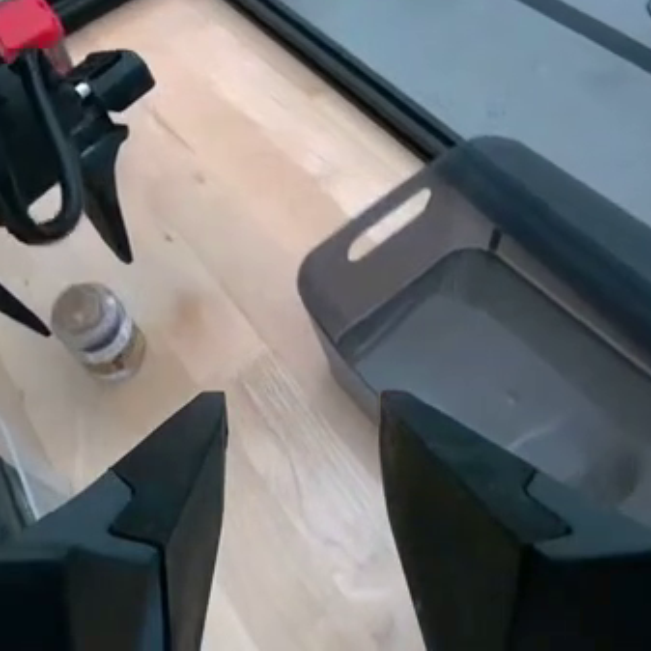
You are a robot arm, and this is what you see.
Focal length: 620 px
required lateral move for the grey bin at (530, 342)	right
Euclidean distance to the small round jar at (97, 327) from fingertips	24 cm
the grey bin at (530, 342) distance along gripper axis	21 cm
